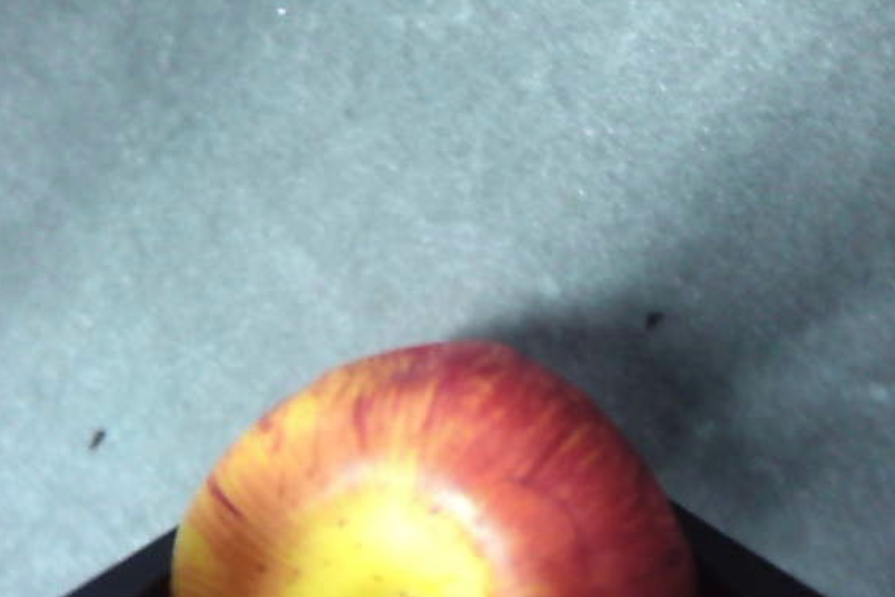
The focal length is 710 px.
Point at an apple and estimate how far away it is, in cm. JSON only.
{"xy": [434, 548], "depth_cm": 7.6}
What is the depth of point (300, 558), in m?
0.078
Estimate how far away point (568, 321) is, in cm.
14.0
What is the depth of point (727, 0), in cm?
13.8
